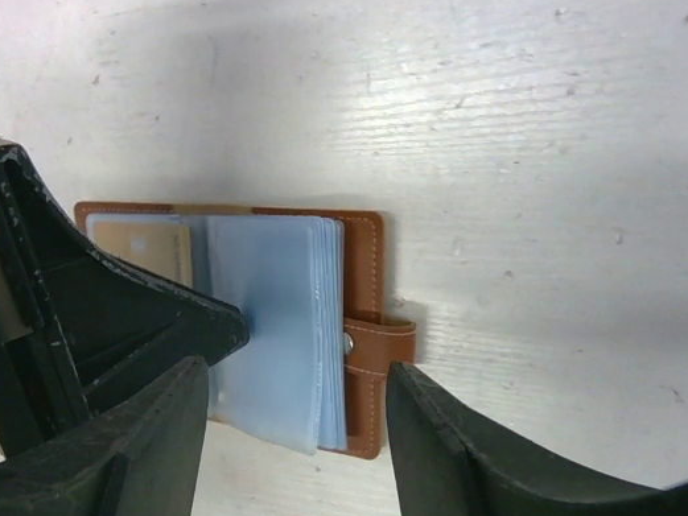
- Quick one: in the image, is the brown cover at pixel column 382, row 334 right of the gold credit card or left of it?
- Right
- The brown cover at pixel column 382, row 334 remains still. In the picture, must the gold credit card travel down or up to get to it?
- Down
